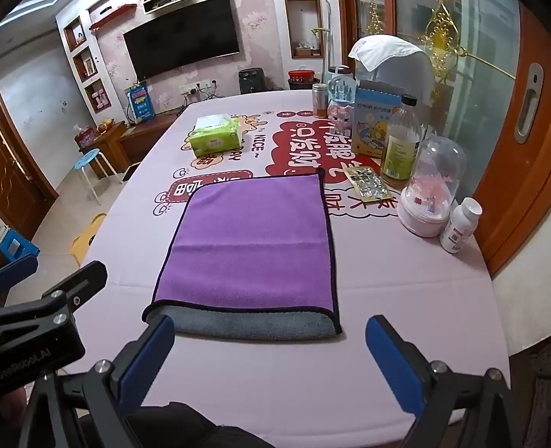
1. From this vantage point, how far off is the spot at pixel (193, 281)?
35.4 cm
2. Between the spot at pixel (302, 246) and the spot at pixel (103, 207), how far is it?
222.8 cm
3. Give me the depth of the spot at pixel (167, 293).
34.2 cm
4. The spot at pixel (214, 251) — depth?
39.1 cm
